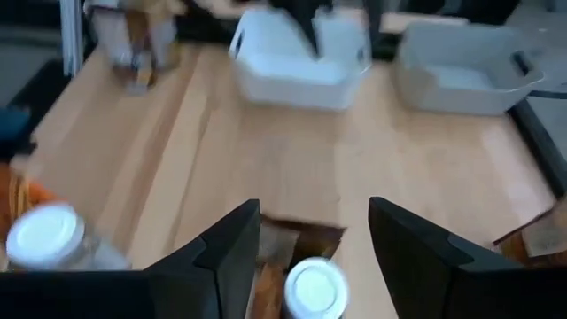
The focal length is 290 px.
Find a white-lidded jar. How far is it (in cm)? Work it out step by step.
Pixel: (315, 288)
Endpoints: (284, 287), (347, 287)
Size in the image = 347 − 284 = 63 px
Actual size ≈ 4.5 cm
Distance from the camera = focal length × actual size ÷ size in the image = 290 × 4.5 ÷ 63 = 20.7 cm
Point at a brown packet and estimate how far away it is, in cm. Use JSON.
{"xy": [532, 245], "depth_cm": 29.1}
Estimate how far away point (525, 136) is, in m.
0.445
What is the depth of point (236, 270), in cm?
7.4
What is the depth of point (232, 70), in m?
0.495
